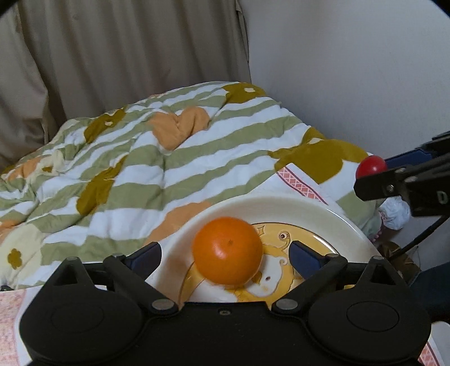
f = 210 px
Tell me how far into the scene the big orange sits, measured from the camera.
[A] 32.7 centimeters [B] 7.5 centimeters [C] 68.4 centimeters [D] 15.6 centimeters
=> [D]
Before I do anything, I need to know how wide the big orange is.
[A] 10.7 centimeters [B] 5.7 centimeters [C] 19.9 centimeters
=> [B]
